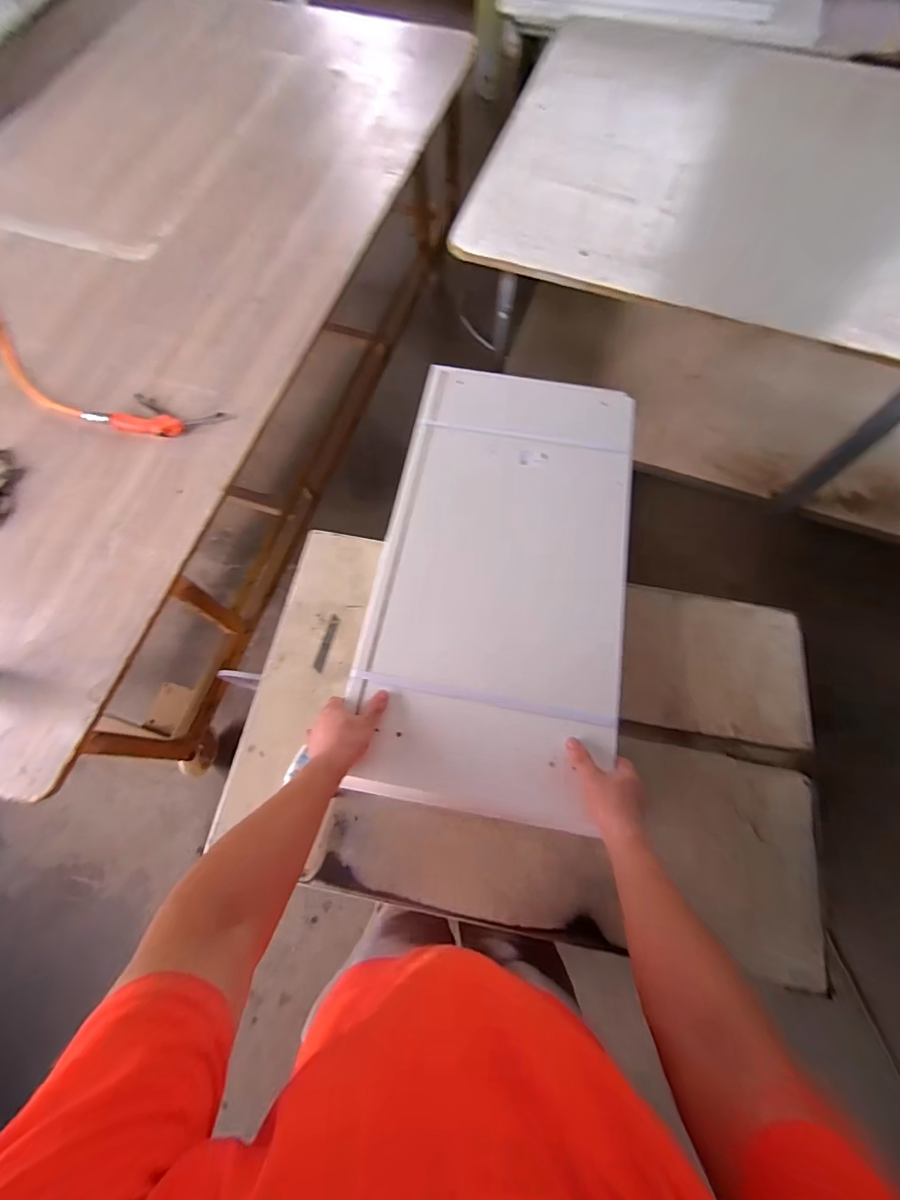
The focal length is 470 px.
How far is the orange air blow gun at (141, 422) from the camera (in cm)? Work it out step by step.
Endpoints: (81, 414), (229, 419)
Real size ≈ 31.8 cm
Size in the image = sqrt((229 - 81)^2 + (419 - 414)^2) = 148 px
Depth = focal length * real size / size in the image = 470 * 31.8 / 148 = 101.0 cm
